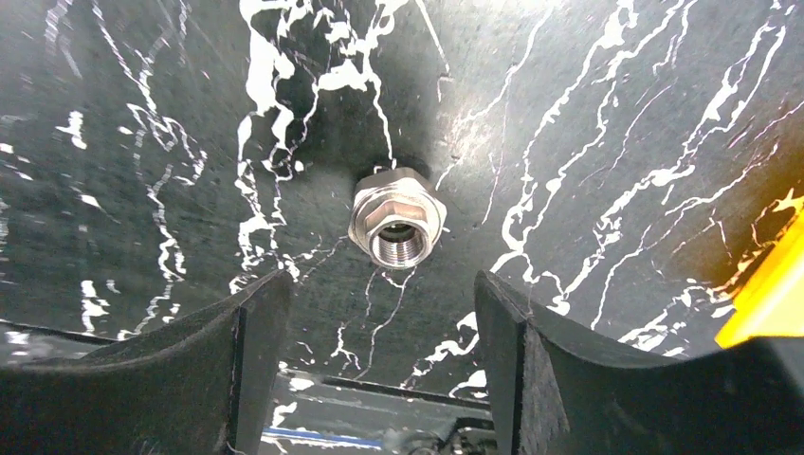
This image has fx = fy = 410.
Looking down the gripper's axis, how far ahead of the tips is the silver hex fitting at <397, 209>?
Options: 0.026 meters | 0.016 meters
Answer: 0.026 meters
